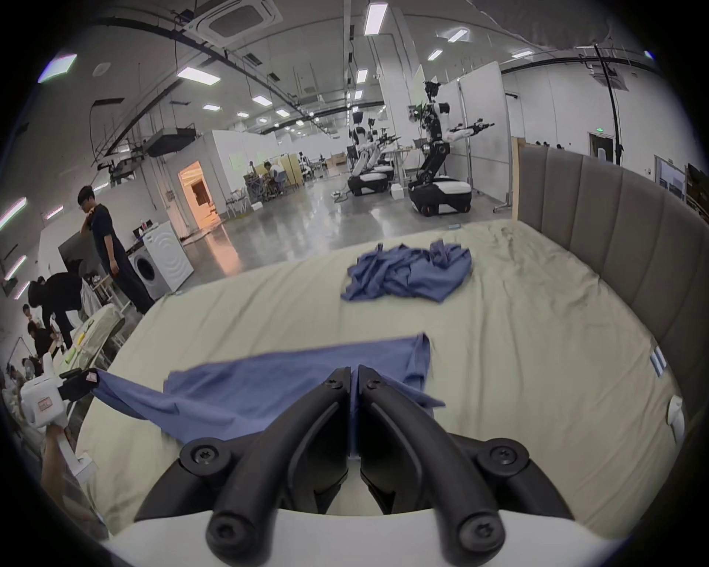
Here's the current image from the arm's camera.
> depth of point column 202, row 283 relative to point column 224, row 321, how much more
Measure in cm.
152 cm
> I need to know which is nearer the camera, point column 512, row 320 or point column 427, row 135.
Point column 512, row 320
> How far off is point column 391, row 114 from whoever took this picture in cm?
432 cm
> Now find how far point column 512, row 320 is from point column 218, row 351. Measure in cm.
71 cm
> Between point column 218, row 351 and point column 192, row 213, which is further from where the shot was taken?
Point column 192, row 213
> Estimate the distance that separates point column 202, row 283 and point column 192, row 213. Measure in cm.
565 cm
